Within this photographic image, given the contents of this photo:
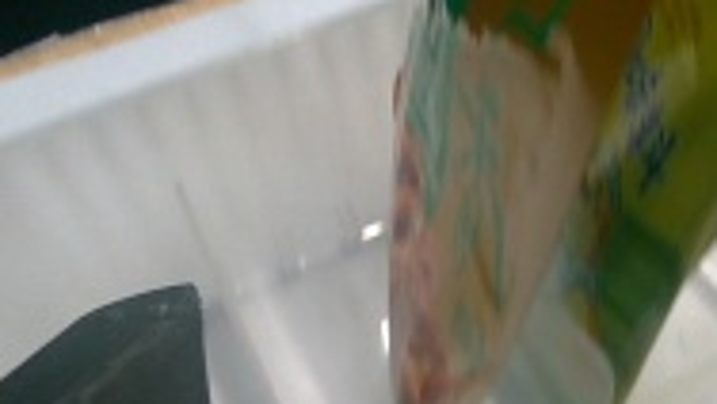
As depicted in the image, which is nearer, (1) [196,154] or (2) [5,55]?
(1) [196,154]

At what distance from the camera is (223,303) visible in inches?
12.46

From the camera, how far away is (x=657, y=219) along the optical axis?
0.579ft

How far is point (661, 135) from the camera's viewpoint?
16.5 centimetres

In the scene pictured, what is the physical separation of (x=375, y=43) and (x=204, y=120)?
0.06m

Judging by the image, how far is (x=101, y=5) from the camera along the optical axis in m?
1.32

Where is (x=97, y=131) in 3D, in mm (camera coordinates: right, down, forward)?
(-74, -20, 260)

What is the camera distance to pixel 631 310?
0.639ft

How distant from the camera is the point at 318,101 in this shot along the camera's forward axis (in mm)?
282

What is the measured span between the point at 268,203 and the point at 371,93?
5.3 cm

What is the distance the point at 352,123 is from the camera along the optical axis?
0.29 meters

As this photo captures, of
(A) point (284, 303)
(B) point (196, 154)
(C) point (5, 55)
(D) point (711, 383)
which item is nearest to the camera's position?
(D) point (711, 383)

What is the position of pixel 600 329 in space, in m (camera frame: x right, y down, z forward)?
(0.064, 0.034, 0.210)

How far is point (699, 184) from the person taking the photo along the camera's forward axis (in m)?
0.16

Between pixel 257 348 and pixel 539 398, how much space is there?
0.10 metres

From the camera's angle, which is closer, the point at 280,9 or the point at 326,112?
the point at 326,112

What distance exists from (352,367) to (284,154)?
77mm

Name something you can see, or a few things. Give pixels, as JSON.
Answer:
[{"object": "clear plastic tray", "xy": [20, 230]}]
